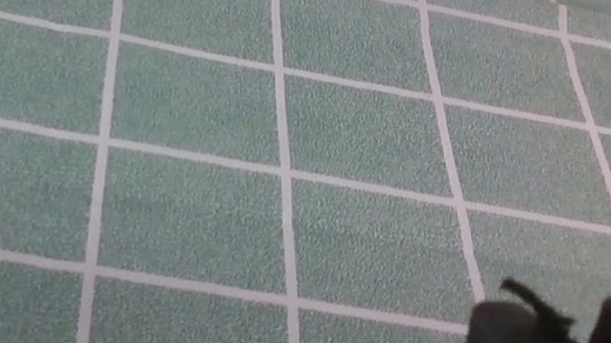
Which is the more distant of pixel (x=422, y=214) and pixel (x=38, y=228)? pixel (x=422, y=214)
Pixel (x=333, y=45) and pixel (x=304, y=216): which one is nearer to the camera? pixel (x=304, y=216)
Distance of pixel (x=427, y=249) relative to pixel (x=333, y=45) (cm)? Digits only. 7.4
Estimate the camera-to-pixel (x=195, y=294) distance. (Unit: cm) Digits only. 24.9
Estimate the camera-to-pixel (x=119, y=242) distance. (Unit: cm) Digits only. 25.1
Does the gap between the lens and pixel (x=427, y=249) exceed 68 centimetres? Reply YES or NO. NO.
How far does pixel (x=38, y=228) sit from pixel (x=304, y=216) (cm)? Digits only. 6.9
